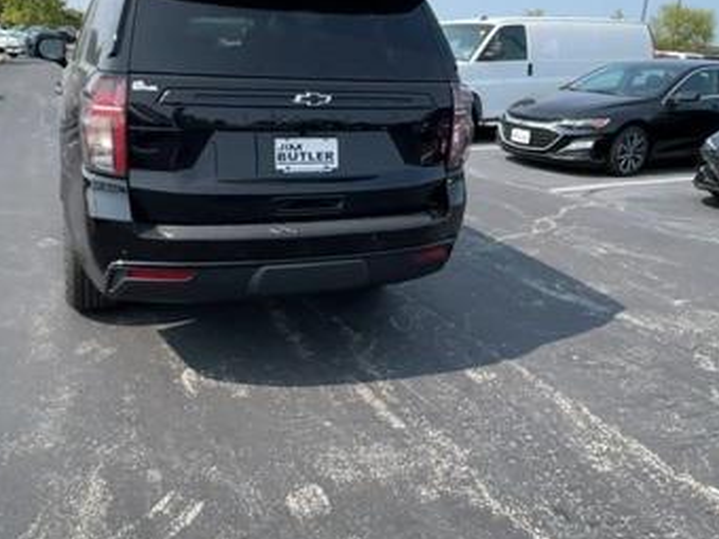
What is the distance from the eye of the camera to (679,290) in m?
4.68

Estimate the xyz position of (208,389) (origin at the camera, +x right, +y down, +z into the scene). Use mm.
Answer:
(-720, 563, 2930)

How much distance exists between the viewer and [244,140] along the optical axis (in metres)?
2.58

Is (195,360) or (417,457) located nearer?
(417,457)

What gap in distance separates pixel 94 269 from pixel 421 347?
70.5 inches

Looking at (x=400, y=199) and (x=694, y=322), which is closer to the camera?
(x=400, y=199)

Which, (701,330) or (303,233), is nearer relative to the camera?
(303,233)

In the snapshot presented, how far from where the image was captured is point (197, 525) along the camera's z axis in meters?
2.13

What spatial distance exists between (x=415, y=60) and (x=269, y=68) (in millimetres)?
793

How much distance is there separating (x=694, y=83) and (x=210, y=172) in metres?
8.76

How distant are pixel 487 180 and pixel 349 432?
5651 millimetres

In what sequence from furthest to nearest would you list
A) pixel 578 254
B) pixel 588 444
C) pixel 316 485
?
pixel 578 254
pixel 588 444
pixel 316 485

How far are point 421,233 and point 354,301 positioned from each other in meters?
1.09

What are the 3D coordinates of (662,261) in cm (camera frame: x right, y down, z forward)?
(237, -9, 528)

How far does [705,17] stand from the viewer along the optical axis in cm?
7440

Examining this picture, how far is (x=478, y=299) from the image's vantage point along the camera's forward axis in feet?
13.9

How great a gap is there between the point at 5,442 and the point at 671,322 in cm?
376

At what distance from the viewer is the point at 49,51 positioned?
475 centimetres

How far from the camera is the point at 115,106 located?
2368 mm

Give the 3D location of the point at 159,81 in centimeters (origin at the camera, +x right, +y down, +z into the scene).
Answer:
(-82, -77, 241)

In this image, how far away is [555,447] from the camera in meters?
2.78

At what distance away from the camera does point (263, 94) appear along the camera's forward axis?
2.58 meters

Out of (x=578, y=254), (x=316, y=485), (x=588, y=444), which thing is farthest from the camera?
(x=578, y=254)
